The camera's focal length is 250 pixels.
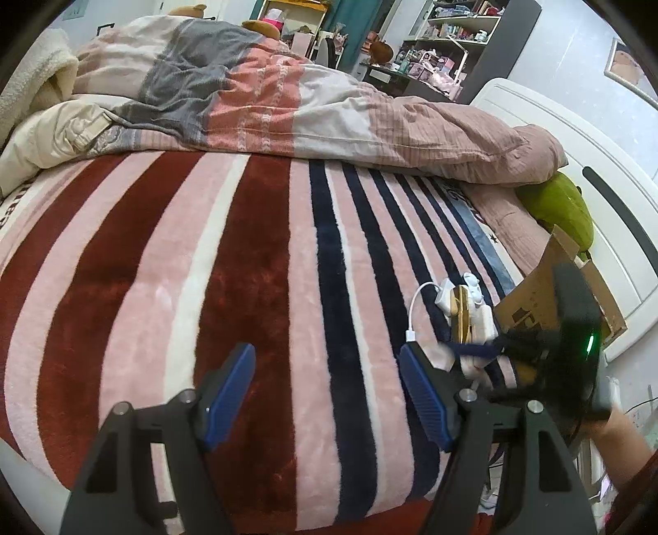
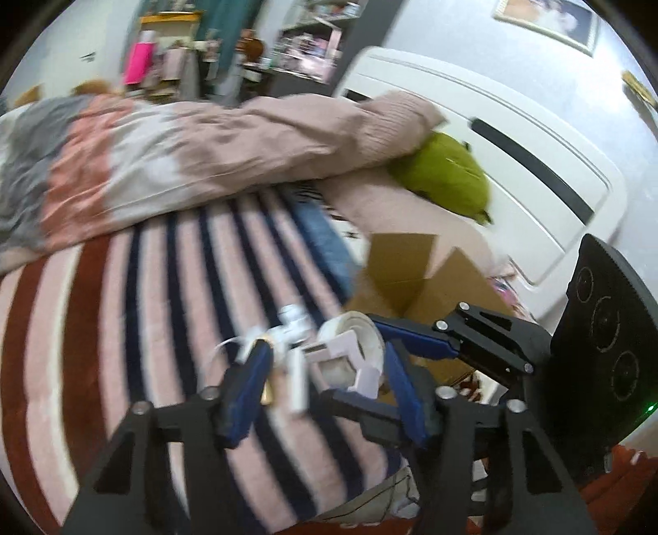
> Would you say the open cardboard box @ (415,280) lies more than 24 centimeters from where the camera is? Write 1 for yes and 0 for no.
1
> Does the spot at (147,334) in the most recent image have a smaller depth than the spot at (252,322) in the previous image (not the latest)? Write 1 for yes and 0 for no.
0
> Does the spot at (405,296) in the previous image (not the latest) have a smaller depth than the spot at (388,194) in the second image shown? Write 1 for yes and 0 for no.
1
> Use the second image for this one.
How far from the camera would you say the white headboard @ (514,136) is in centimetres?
54.7 centimeters.
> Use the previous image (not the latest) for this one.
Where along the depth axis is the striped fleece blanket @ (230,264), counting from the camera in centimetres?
22.7 centimeters.
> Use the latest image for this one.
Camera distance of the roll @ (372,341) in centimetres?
13.4 centimeters.
